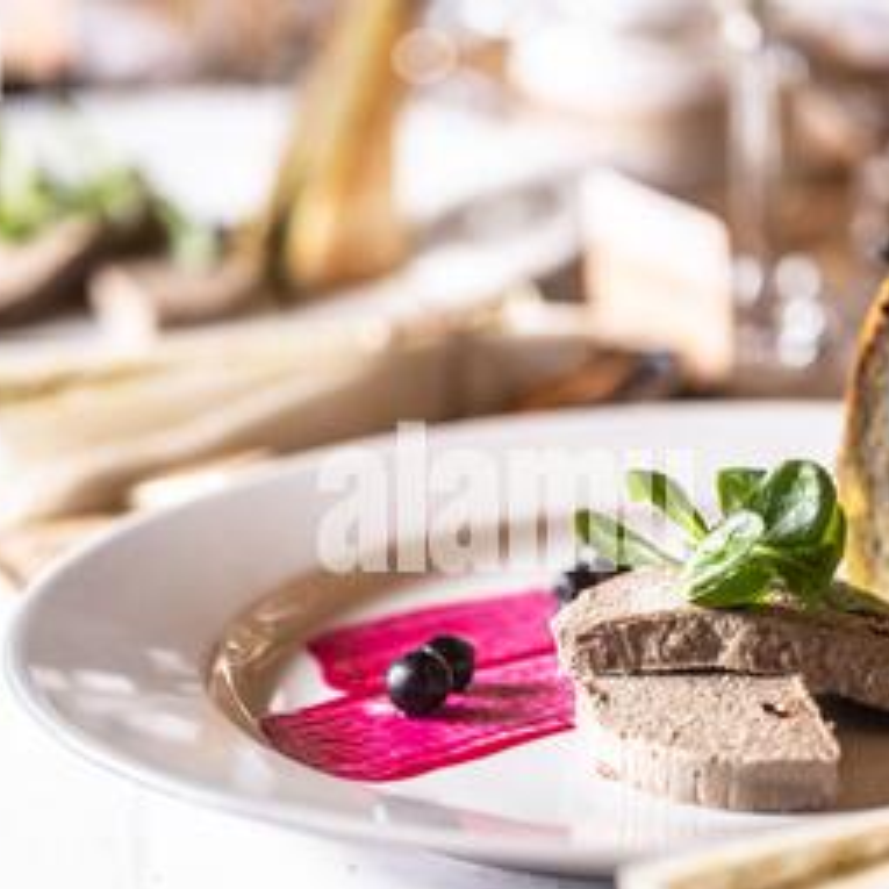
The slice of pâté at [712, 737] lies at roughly 0.643 m from the camera.
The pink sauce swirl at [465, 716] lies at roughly 0.698 m from the camera.
